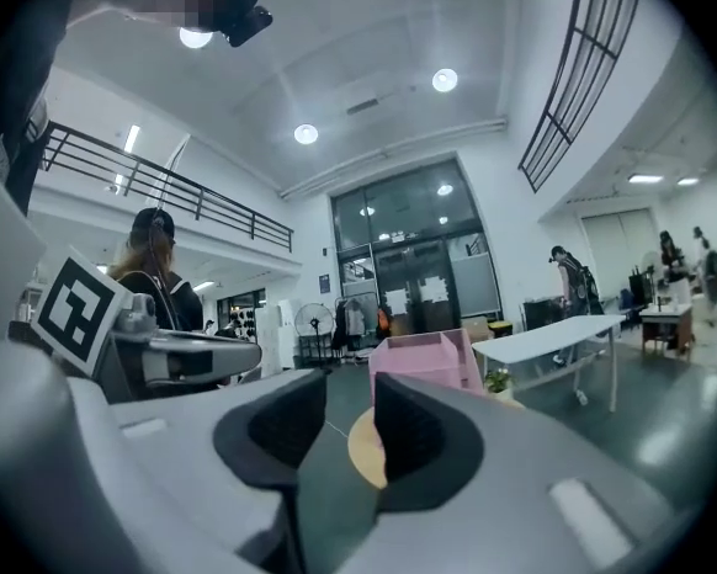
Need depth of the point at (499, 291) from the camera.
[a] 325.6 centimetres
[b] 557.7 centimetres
a

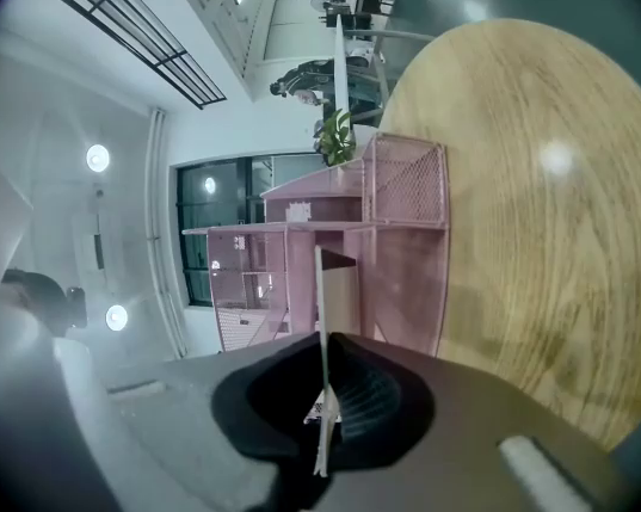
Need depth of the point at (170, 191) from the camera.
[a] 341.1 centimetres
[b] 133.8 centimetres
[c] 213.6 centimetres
a

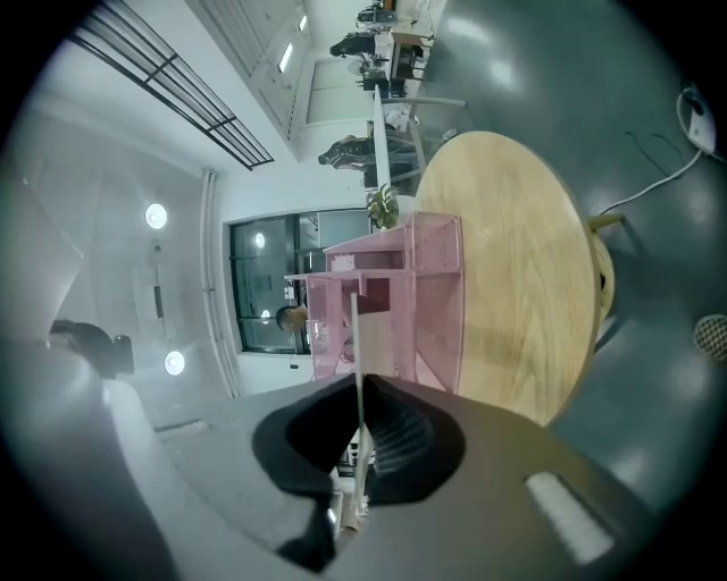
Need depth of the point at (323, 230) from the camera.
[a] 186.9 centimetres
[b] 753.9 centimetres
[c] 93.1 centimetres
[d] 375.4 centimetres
d

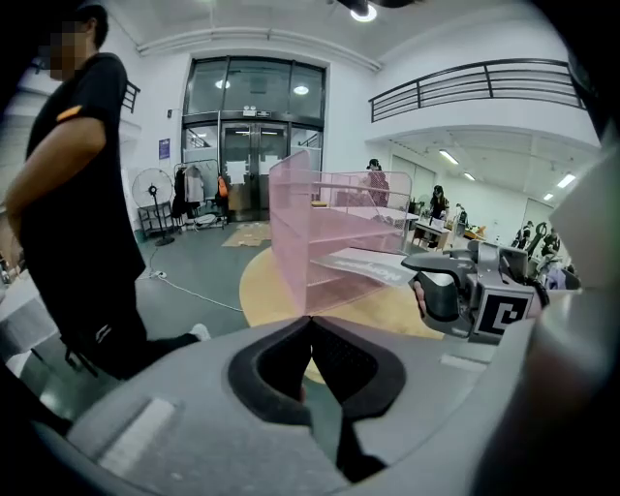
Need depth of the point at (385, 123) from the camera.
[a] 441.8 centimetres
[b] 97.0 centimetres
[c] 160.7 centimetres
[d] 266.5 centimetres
d

